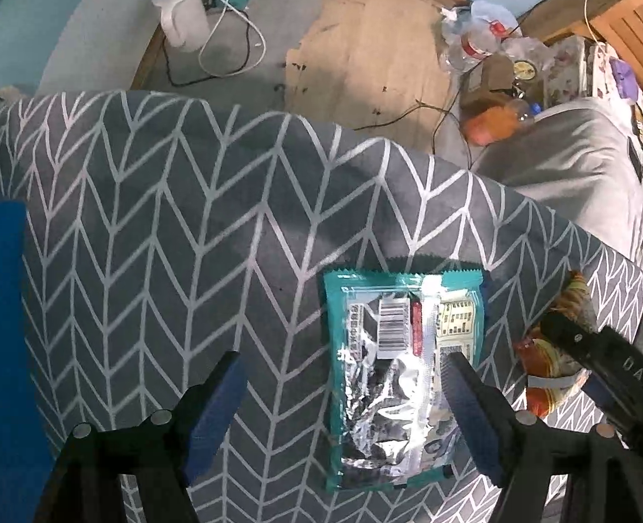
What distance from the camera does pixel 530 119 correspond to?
642 mm

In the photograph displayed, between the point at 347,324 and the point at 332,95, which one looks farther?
the point at 332,95

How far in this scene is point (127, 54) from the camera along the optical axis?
0.588 meters

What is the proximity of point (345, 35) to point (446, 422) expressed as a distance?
104.5cm

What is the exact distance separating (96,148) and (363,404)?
20.7 centimetres

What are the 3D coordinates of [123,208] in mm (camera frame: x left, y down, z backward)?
(105, -29, -136)

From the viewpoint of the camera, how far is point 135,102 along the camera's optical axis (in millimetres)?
128

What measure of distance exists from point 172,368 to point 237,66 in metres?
0.903

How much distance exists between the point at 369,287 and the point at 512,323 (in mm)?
115

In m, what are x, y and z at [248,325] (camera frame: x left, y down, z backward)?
(0.038, 0.033, -0.153)

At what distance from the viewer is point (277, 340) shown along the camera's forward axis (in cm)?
15.6

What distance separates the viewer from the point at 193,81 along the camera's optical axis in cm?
74.4

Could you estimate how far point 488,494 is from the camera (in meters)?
0.205

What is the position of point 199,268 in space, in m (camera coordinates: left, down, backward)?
(0.062, 0.003, -0.146)

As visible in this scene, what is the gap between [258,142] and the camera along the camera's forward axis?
14.2 cm

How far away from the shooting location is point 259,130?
0.141 metres

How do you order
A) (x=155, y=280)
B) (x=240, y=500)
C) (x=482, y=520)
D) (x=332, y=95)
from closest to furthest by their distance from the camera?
(x=155, y=280) → (x=240, y=500) → (x=482, y=520) → (x=332, y=95)

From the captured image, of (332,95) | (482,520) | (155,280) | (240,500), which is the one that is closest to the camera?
(155,280)

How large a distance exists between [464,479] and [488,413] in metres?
0.207

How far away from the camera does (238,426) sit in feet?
0.522

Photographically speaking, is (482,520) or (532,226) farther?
(482,520)

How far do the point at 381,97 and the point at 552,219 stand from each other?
81.0 centimetres

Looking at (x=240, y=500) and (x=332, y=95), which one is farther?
(x=332, y=95)
